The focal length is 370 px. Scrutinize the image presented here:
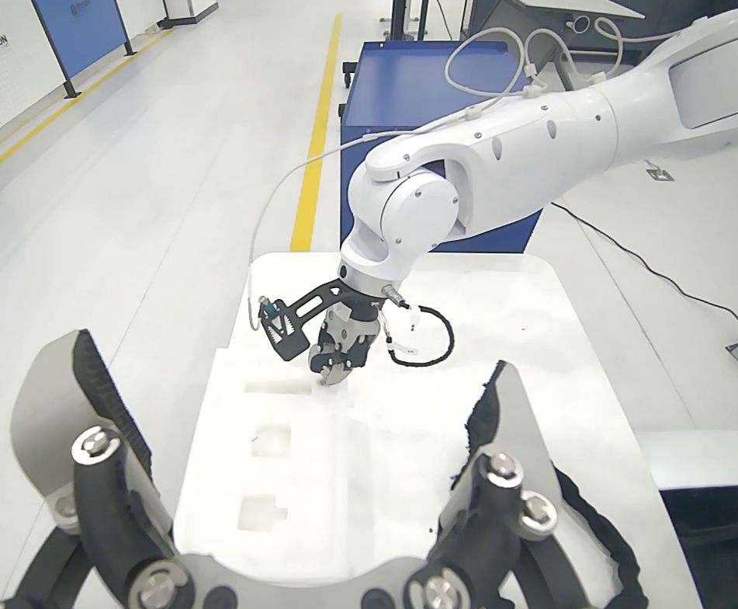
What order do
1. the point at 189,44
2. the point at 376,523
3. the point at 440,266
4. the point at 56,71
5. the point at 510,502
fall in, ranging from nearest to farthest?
the point at 510,502 → the point at 376,523 → the point at 440,266 → the point at 56,71 → the point at 189,44

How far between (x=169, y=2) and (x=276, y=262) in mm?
6298

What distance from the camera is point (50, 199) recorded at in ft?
6.600

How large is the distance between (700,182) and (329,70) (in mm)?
2894

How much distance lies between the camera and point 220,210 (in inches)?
77.49

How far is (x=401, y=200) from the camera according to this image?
0.348 metres

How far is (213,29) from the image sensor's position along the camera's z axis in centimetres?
476.2

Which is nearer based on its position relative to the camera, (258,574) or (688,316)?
(258,574)

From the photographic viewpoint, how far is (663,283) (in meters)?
1.766

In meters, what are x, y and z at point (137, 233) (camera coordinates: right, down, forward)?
(-1.202, -0.386, 1.805)

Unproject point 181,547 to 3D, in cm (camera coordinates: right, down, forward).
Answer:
(-20.3, 26.8, 35.3)

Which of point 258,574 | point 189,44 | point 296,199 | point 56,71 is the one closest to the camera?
point 258,574

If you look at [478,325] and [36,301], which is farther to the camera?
[36,301]

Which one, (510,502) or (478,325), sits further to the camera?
(478,325)

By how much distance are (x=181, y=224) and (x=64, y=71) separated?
290.2cm

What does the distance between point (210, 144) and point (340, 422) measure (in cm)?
260.1

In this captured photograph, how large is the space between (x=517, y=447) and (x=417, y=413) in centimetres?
46.1

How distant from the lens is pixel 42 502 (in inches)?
34.71

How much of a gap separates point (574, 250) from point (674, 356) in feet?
2.027

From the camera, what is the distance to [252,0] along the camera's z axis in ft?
18.978

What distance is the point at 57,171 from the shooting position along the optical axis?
2.256 meters

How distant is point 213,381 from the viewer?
20.03 inches

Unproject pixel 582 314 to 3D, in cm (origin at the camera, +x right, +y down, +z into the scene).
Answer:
(83.7, 4.2, 161.0)
